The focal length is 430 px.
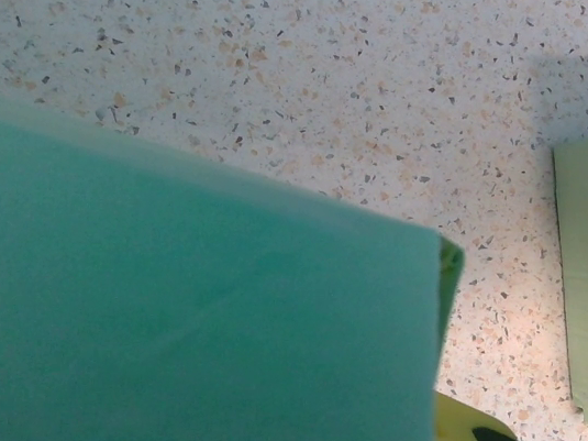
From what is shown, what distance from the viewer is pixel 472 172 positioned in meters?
0.153

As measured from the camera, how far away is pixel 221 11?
0.447ft

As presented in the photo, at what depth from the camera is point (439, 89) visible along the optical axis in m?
0.151

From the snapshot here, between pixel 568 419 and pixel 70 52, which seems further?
pixel 568 419

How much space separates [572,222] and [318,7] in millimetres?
119

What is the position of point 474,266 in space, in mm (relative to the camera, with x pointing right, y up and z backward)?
(65, -17, -152)

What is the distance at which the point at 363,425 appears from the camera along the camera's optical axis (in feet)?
0.198

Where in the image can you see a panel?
(185,328)

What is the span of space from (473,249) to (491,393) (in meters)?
0.053

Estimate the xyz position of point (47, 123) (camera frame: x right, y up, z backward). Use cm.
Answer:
(-7.0, 2.7, -12.5)

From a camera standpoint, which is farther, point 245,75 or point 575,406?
point 575,406

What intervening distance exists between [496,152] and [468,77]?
2.9 cm

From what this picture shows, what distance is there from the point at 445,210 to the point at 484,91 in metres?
0.047

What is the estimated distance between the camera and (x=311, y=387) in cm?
6.2

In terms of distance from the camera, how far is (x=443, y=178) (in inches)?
5.92

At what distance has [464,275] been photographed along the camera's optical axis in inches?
5.94

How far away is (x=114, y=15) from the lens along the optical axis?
5.12 inches
